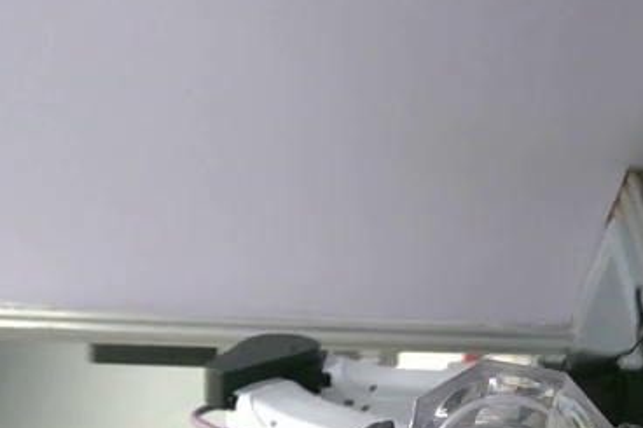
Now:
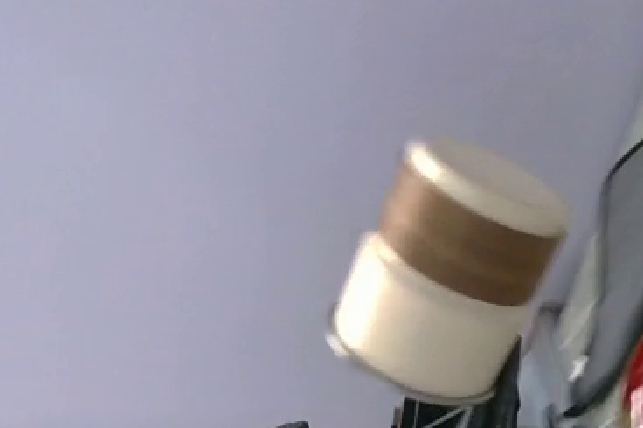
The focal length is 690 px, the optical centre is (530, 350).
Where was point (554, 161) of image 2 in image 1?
out of view
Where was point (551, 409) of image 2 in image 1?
[640, 292]
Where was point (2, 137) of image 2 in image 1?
out of view
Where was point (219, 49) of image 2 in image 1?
out of view
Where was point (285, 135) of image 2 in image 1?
out of view
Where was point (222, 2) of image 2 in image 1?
out of view
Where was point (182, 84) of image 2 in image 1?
out of view
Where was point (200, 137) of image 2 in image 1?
out of view
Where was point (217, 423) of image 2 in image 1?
[302, 289]
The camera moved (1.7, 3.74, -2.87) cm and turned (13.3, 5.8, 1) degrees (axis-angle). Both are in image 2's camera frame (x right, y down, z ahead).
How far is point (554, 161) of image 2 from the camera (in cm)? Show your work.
Same point in image 1: out of view, so can't triangulate
Estimated depth ≈ 76.7 cm
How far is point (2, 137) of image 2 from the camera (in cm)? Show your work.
Same point in image 1: out of view, so can't triangulate
Estimated depth ≈ 65.2 cm
